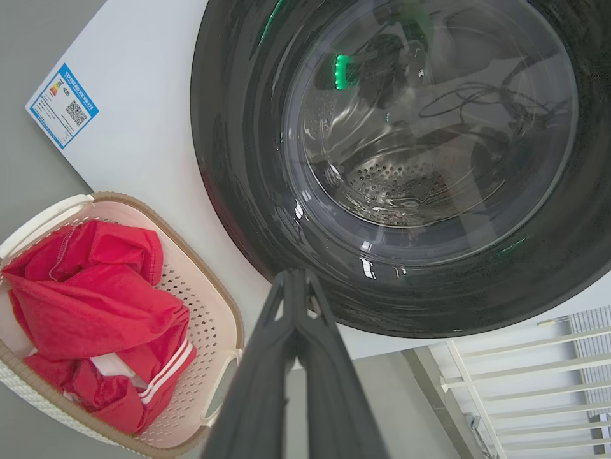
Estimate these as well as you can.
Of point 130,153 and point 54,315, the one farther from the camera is point 130,153.
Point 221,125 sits 30.3 cm from the camera.
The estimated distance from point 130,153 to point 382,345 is 43.8 cm.
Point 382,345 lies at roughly 47.3 cm from the camera.
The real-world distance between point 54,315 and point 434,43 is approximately 43.9 cm.
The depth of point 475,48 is 27.1 cm.
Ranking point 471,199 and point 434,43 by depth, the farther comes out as point 471,199.
